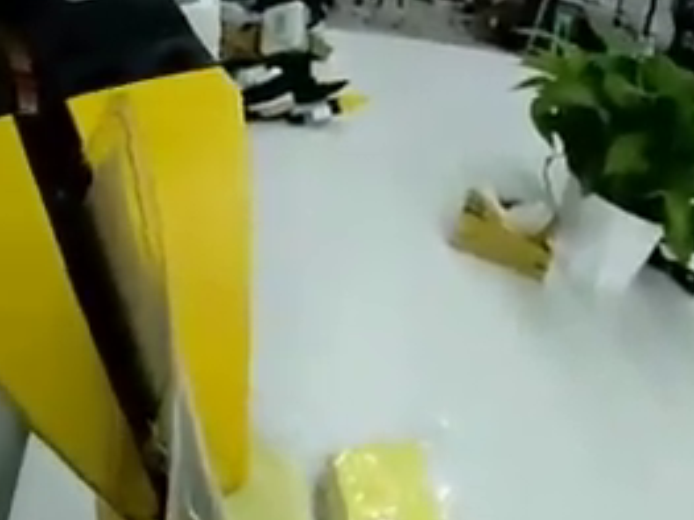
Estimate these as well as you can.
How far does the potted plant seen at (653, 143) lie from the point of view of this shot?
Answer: 56.9 cm, roughly.
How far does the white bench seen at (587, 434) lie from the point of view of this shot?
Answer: 51.2 cm, roughly.
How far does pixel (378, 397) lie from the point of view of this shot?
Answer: 50.5 cm, roughly.
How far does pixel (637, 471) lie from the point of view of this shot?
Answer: 48.2 cm, roughly.
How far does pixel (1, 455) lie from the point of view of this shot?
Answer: 37.7 cm, roughly.
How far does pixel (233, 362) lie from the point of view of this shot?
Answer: 6.2 cm, roughly.
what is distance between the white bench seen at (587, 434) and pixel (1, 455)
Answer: Straight line: 55.3 cm.
